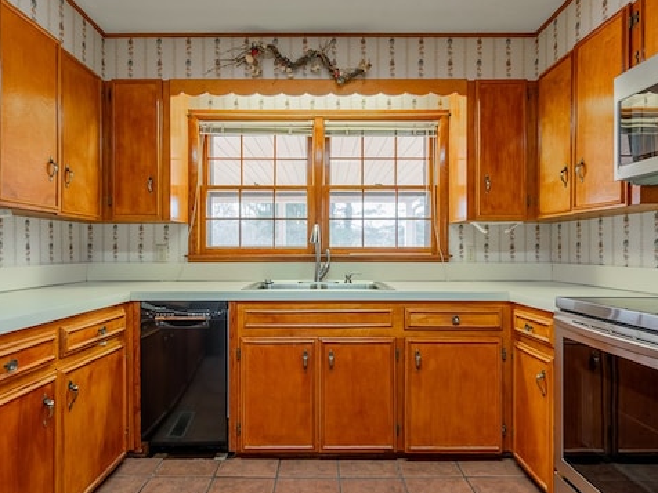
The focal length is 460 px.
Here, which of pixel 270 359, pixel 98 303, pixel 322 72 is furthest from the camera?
pixel 322 72

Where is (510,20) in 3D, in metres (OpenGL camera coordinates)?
(1.06, 1.32, -2.73)

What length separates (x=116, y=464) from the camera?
2.17m

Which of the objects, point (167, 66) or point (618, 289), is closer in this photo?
point (618, 289)

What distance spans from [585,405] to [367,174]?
1906mm

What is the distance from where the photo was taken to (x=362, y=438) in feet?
7.56

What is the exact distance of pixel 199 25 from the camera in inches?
108

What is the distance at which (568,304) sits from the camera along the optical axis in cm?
176

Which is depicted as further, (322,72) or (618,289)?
(322,72)

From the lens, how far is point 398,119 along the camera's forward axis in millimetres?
2985

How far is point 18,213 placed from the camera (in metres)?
2.17

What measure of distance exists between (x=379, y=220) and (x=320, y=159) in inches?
22.2

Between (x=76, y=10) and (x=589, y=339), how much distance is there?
117 inches

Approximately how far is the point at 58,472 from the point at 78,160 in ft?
4.91

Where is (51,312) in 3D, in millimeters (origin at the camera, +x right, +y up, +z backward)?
(-987, -236, -1605)

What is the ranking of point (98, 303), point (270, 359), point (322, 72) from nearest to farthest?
point (98, 303) < point (270, 359) < point (322, 72)

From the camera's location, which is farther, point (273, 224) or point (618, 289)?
point (273, 224)

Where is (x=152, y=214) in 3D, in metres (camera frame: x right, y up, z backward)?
(-1.03, 0.18, -2.66)

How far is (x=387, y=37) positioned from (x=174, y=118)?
1390mm

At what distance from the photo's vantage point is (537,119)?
2.68m

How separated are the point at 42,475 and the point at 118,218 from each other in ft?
4.82

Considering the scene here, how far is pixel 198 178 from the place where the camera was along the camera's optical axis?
2.97 meters

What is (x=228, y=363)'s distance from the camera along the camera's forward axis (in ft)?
7.51
